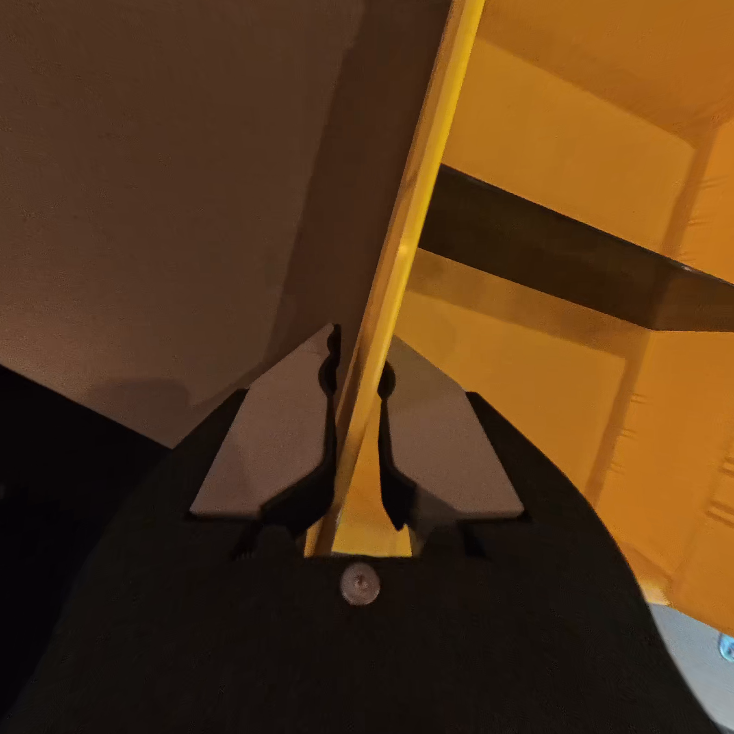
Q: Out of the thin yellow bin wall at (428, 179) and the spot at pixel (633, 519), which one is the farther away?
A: The spot at pixel (633, 519).
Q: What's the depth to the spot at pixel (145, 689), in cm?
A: 4.0 centimeters.
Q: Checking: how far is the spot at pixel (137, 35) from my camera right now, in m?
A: 0.147 meters.
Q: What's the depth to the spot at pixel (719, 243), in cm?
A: 18.8 centimeters.
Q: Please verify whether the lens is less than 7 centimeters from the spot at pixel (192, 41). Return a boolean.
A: False
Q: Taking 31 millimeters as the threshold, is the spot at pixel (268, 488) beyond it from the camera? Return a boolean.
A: True
